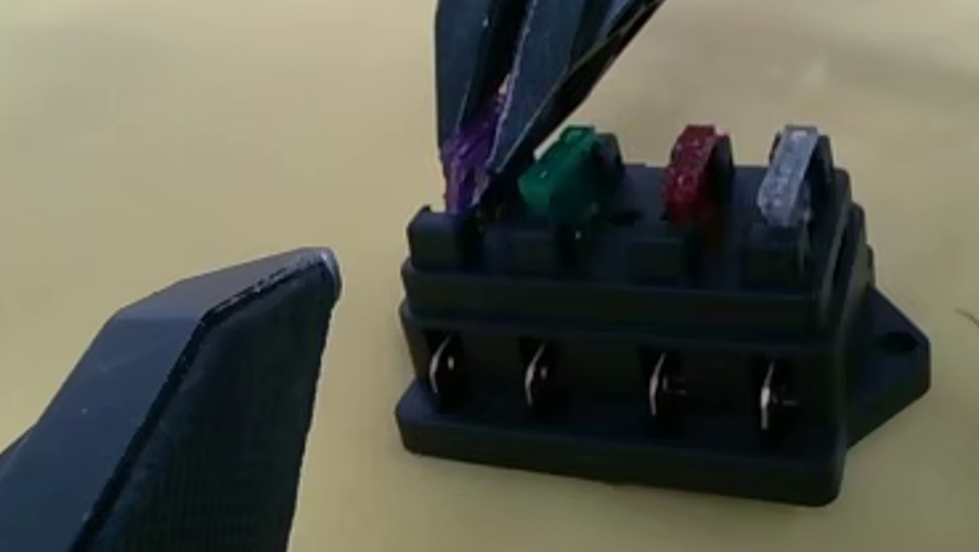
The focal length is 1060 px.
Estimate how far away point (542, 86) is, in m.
0.153
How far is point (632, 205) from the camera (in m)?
0.160
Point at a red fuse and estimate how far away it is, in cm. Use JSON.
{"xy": [701, 163], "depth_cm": 15.3}
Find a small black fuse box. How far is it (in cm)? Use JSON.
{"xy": [677, 327], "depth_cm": 14.7}
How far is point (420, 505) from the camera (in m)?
0.153
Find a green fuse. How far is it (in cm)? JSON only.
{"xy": [566, 181], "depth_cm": 15.4}
